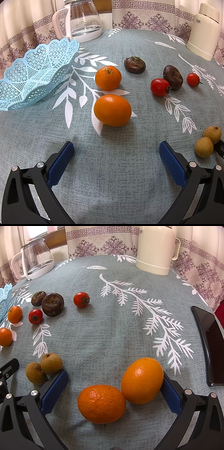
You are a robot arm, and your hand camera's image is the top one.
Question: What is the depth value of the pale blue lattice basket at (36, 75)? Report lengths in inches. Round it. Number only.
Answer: 8

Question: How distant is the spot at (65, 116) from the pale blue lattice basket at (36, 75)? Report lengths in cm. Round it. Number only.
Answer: 17

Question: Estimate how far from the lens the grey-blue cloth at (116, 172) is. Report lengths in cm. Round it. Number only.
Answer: 9

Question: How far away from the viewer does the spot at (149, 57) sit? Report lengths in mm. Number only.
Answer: 218

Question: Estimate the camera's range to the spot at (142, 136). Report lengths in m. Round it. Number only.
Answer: 0.12

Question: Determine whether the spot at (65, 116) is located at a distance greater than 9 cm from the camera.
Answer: Yes.

